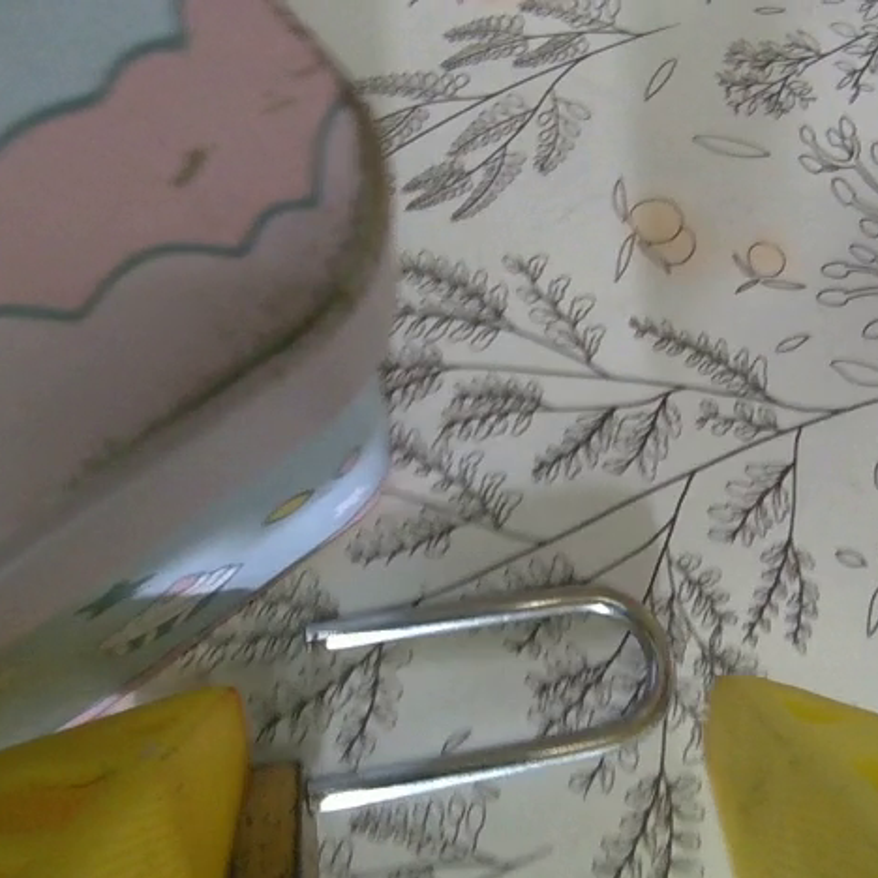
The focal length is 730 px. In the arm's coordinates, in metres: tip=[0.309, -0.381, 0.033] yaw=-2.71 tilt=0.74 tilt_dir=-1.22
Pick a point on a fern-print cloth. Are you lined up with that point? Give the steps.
Fern-print cloth: at (721, 366)
Spot straight below the gripper: (468, 711)
Error right in the picture ≈ 0.043 m
Error up in the picture ≈ 0.054 m
Picture right, in the arm's axes = (cos(yaw), sin(yaw)) = (cos(-2.71), sin(-2.71)) = (-0.908, -0.418)
Picture up, in the arm's axes = (-sin(yaw), cos(yaw)) = (0.418, -0.908)
Move = error right × picture right + error up × picture up = 0.043 × (-0.908, -0.418) + 0.054 × (0.418, -0.908) = (-0.016, -0.067) m
New position = tip + move = (0.309, -0.381) + (-0.016, -0.067) = (0.293, -0.448) m
Length of the move = √((-0.016)² + (-0.067)²) = 0.069 m
Lined up (within 0.02 m)? 0.069 ≥ 0.02, so no
